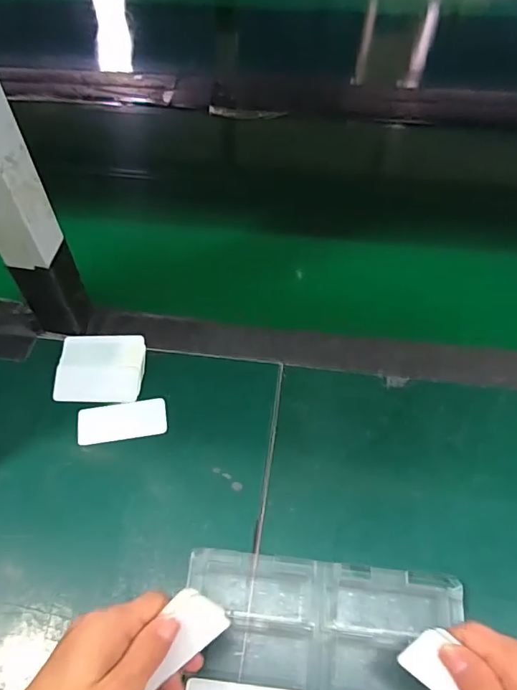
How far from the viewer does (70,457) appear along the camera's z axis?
42.5 cm

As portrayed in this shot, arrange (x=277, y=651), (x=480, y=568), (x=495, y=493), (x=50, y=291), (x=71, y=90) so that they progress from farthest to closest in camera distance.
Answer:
(x=71, y=90) > (x=50, y=291) > (x=495, y=493) > (x=480, y=568) > (x=277, y=651)

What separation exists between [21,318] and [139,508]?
0.266 meters

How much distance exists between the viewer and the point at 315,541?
1.210ft

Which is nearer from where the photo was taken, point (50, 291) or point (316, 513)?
point (316, 513)

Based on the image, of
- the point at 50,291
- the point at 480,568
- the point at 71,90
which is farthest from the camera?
the point at 71,90

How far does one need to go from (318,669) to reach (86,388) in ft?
1.050

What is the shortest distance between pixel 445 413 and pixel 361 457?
0.303 ft

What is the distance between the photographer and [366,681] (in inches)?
12.16

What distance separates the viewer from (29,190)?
1.282ft

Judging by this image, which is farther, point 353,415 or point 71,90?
point 71,90

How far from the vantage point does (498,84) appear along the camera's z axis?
2.331m

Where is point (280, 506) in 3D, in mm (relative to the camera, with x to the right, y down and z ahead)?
(17, 139, 391)

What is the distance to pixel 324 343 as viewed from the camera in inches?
19.42

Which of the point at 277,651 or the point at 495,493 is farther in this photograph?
the point at 495,493

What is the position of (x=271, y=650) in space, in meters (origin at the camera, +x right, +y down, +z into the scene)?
(0.009, 0.225, 0.321)

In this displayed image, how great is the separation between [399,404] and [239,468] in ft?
0.534

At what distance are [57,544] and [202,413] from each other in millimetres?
170

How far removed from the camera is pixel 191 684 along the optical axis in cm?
30.0

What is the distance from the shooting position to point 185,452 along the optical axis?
16.77 inches

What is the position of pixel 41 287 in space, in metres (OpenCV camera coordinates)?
(-0.201, -0.047, 0.452)

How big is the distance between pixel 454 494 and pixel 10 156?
43.2 centimetres

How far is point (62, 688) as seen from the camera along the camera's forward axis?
0.725 ft
